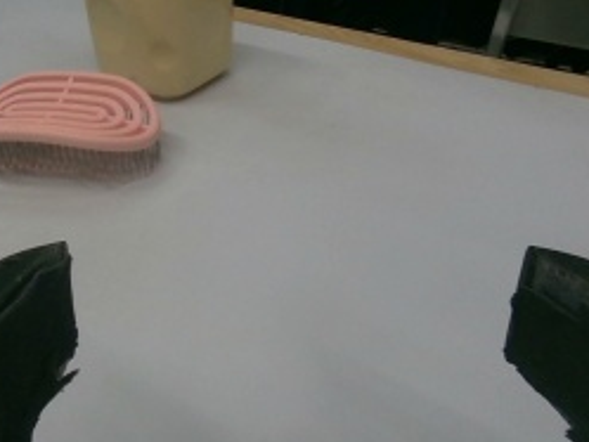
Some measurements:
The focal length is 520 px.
Of the point at x=538, y=91 and the point at x=320, y=334, the more distant from the viewpoint is the point at x=538, y=91.
Out of the point at x=180, y=65 and the point at x=50, y=39, closest to the camera is the point at x=180, y=65.
The photo places the point at x=559, y=79 at a depth of 438 mm.
The depth of the point at x=159, y=150 is 311 mm.
The camera sees the point at x=289, y=176 at a depth of 295 mm.
The point at x=50, y=39 and the point at x=559, y=79 are 434 mm apart.
